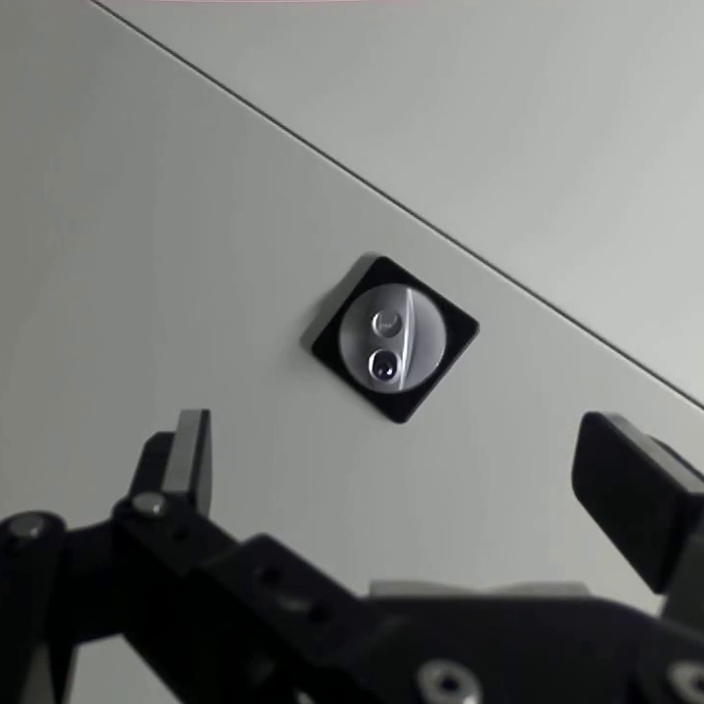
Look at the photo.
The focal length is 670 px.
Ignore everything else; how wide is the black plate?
9.6 cm

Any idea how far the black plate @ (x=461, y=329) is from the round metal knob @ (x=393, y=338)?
4.7 cm

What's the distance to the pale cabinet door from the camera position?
62.3 cm

